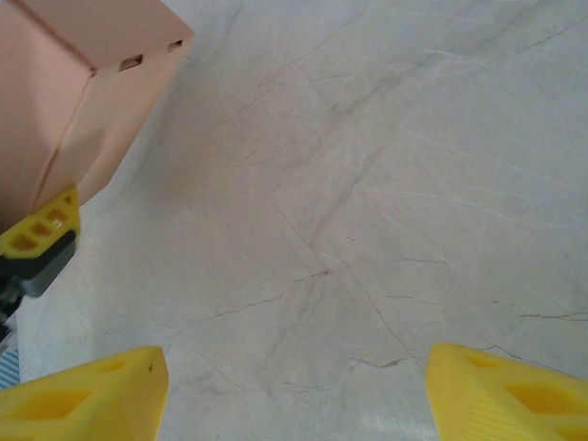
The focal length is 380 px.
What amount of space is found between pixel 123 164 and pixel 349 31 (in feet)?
0.812

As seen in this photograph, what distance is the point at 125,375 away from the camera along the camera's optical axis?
2.91 inches

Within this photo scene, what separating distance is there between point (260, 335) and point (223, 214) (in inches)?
3.23

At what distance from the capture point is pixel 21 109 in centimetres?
16.2

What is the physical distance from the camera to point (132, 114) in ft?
0.738

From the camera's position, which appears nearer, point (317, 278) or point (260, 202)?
point (317, 278)

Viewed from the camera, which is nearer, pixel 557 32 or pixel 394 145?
pixel 557 32

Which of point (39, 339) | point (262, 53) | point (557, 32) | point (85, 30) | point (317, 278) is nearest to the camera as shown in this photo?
point (557, 32)

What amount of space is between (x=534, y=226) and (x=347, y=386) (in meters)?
0.115

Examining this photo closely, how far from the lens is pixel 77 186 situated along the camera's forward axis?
0.751ft

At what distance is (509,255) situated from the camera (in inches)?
5.58

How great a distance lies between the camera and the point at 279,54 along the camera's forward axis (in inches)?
8.50

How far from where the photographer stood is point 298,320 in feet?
0.687

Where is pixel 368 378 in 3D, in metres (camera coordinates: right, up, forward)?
(0.036, -0.077, 0.181)

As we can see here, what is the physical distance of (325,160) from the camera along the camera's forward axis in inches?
7.72

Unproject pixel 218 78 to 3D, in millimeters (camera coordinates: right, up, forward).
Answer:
(-51, 96, 252)

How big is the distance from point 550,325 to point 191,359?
0.232m

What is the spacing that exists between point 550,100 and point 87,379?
163mm

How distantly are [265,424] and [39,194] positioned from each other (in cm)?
18.3

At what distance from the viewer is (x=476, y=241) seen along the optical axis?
0.150 meters

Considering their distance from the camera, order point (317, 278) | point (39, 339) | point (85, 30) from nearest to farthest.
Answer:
point (85, 30)
point (317, 278)
point (39, 339)

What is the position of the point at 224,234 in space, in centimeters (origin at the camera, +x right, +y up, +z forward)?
(-4.6, -1.0, 25.0)

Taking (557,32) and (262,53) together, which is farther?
(262,53)
